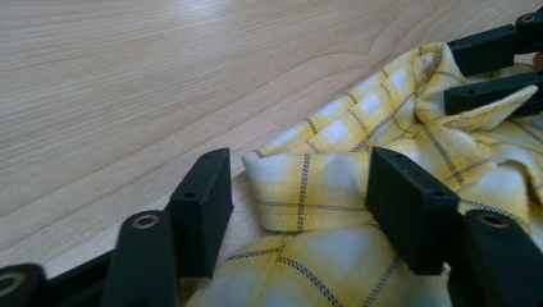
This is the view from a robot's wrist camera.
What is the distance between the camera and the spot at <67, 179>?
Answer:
0.097 m
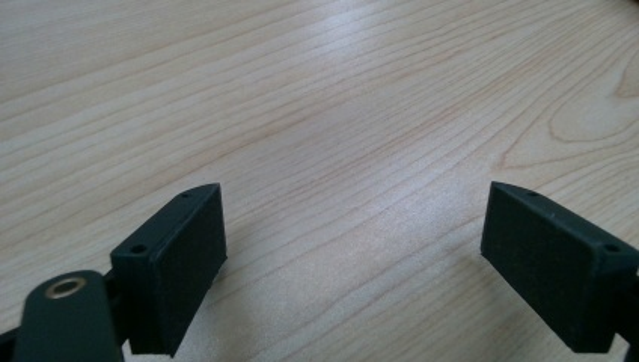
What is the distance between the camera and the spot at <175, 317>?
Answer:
0.065 m
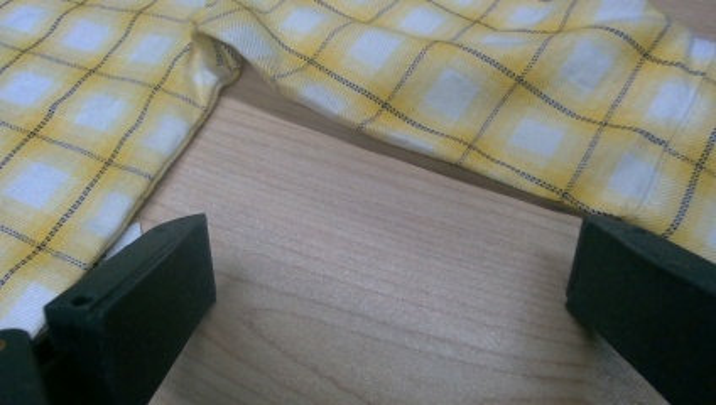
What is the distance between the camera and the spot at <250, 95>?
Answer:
0.126 m
